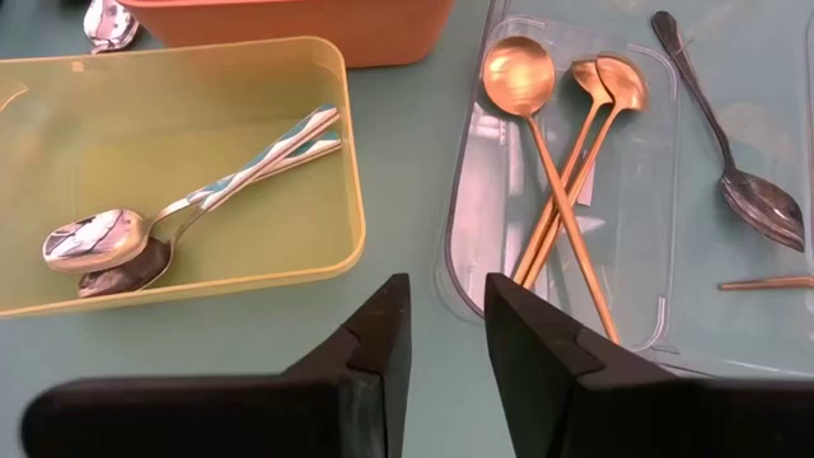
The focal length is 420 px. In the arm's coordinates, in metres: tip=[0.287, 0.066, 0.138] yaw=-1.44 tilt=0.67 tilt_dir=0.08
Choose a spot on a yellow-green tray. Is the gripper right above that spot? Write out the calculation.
Yellow-green tray: pixel (131, 125)
Going straight down, the gripper lands at: (414, 332)
Error right in the picture ≈ -0.175 m
Error up in the picture ≈ 0.121 m
Picture right, in the arm's axes = (cos(yaw), sin(yaw)) = (cos(-1.44), sin(-1.44)) = (0.130, -0.991)
Picture up, in the arm's axes = (-sin(yaw), cos(yaw)) = (0.991, 0.130)
Move = error right · picture right + error up · picture up = -0.175 · (0.130, -0.991) + 0.121 · (0.991, 0.130) = (0.097, 0.189) m
Goal = tip + move = (0.287, 0.066) + (0.097, 0.189) = (0.384, 0.255) m
Length of the move = √(0.097² + 0.189²) = 0.212 m
Lined up (within 0.02 m)? 0.212 ≥ 0.02, so no
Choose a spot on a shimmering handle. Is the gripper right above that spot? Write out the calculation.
Shimmering handle: pixel (312, 126)
Going straight down, the gripper lands at: (414, 332)
Error right in the picture ≈ -0.063 m
Error up in the picture ≈ 0.118 m
Picture right, in the arm's axes = (cos(yaw), sin(yaw)) = (cos(-1.44), sin(-1.44)) = (0.130, -0.991)
Picture up, in the arm's axes = (-sin(yaw), cos(yaw)) = (0.991, 0.130)
Move = error right · picture right + error up · picture up = -0.063 · (0.130, -0.991) + 0.118 · (0.991, 0.130) = (0.109, 0.078) m
Goal = tip + move = (0.287, 0.066) + (0.109, 0.078) = (0.396, 0.144) m
Length of the move = √(0.109² + 0.078²) = 0.134 m
Lined up (within 0.02 m)? 0.134 ≥ 0.02, so no
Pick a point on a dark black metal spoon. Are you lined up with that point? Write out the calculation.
Dark black metal spoon: pixel (758, 201)
Going straight down, the gripper lands at: (414, 332)
Error right in the picture ≈ 0.226 m
Error up in the picture ≈ 0.083 m
Picture right, in the arm's axes = (cos(yaw), sin(yaw)) = (cos(-1.44), sin(-1.44)) = (0.130, -0.991)
Picture up, in the arm's axes = (-sin(yaw), cos(yaw)) = (0.991, 0.130)
Move = error right · picture right + error up · picture up = 0.226 · (0.130, -0.991) + 0.083 · (0.991, 0.130) = (0.112, -0.213) m
Goal = tip + move = (0.287, 0.066) + (0.112, -0.213) = (0.399, -0.147) m
Length of the move = √(0.112² + (-0.213)²) = 0.241 m
Lined up (within 0.02 m)? 0.241 ≥ 0.02, so no
